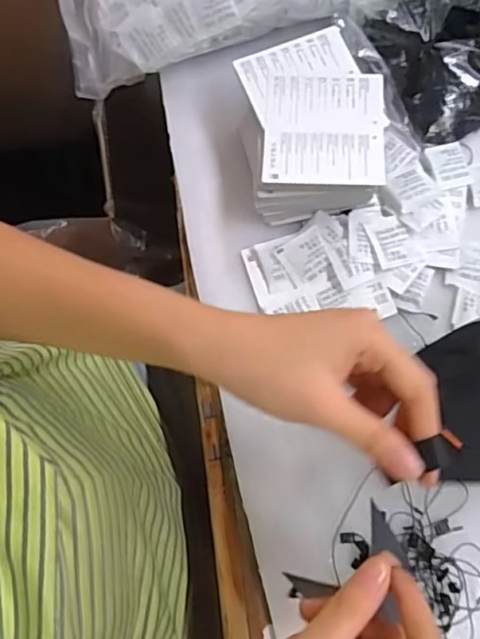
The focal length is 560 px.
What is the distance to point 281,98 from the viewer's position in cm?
44.1

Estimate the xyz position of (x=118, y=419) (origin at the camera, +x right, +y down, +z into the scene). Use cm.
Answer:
(-9.3, 7.9, 45.0)

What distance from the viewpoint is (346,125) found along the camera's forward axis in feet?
1.40

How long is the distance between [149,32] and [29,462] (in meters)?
0.36

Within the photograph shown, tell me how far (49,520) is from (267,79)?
1.147 ft

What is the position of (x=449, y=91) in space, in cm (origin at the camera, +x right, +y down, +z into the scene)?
(17.6, -19.0, 45.5)

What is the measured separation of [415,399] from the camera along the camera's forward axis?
0.27 metres

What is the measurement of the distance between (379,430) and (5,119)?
1.04 meters

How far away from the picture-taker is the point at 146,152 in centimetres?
67.2

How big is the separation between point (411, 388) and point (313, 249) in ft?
0.65

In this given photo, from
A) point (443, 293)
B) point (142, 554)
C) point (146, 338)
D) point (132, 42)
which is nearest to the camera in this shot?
point (146, 338)

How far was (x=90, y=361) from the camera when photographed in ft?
1.54

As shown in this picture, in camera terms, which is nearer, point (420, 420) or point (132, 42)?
point (420, 420)

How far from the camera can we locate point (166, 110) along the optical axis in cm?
49.8

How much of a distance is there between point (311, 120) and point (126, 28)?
0.18 meters

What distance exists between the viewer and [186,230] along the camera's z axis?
1.543 ft

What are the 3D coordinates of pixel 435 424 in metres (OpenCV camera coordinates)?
(0.096, 0.051, 0.266)

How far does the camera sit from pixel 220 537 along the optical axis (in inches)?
15.89

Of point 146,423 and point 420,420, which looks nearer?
point 420,420

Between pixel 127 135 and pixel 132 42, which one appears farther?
pixel 127 135

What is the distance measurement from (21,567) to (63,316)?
0.13m

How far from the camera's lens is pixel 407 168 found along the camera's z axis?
18.21 inches

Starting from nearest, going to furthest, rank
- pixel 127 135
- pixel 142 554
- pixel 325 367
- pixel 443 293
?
1. pixel 325 367
2. pixel 142 554
3. pixel 443 293
4. pixel 127 135
